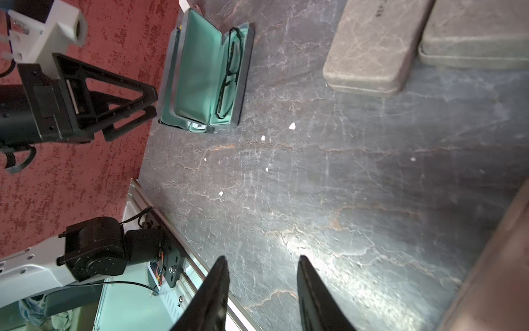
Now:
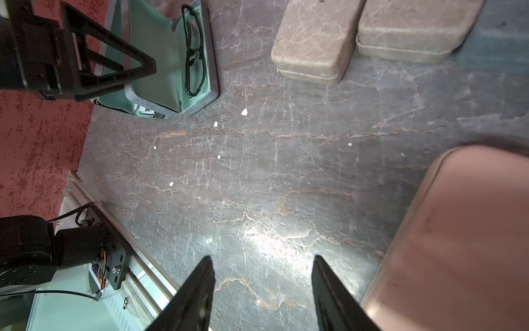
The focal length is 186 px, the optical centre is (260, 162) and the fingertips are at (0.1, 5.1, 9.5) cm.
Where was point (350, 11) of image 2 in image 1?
[413, 23]
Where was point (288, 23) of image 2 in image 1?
[341, 40]
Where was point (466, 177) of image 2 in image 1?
out of view
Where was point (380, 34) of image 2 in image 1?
[451, 44]
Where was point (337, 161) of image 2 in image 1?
[398, 177]
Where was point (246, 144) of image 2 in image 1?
[295, 158]
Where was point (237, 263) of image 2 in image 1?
[287, 275]
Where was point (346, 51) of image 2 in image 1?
[407, 62]
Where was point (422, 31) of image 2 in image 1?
[507, 37]
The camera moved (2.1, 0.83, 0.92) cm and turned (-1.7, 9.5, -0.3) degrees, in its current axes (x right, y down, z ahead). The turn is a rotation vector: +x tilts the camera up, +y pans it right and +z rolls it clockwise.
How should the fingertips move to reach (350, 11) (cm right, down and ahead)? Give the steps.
Match in image 1: (413, 23)
Lens distortion: small
Corrected for the turn = (413, 23) rotated by (1.7, -9.5, 0.3) degrees = (370, 31)
Parallax in x = 370 - 350 = 20 px
Pixels from centre = 370 - 260 = 110 px
Depth = (focal length × move right - pixels from centre × move ahead) / parallax = (186 × 2.1 - 110 × 0.92) / 20 = (390.6 - 101.2) / 20 = 289.4 / 20 = 14.5 cm
Right of the camera ≈ 7.0 cm
Down from the camera ≈ -11.0 cm
Offset = (right, down, depth) - fingertips = (7.0, -11.0, 14.5) - (0.1, 5.1, 9.5) = (6.9, -16.1, 5.0) cm
Between the fingers? no
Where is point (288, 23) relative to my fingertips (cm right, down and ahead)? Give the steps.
Match in image 1: (341, 40)
Lens distortion: small
Corrected for the turn = (341, 40) rotated by (1.7, -9.5, 0.3) degrees = (308, 39)
Parallax in x = 308 - 288 = 20 px
Pixels from centre = 308 - 260 = 48 px
Depth = (focal length × move right - pixels from centre × move ahead) / parallax = (186 × 2.1 - 48 × 0.92) / 20 = (390.6 - 44.16) / 20 = 346.44 / 20 = 17.3 cm
Right of the camera ≈ 2.6 cm
Down from the camera ≈ -12.1 cm
Offset = (right, down, depth) - fingertips = (2.6, -12.1, 17.3) - (0.1, 5.1, 9.5) = (2.5, -17.2, 7.8) cm
Between the fingers? no
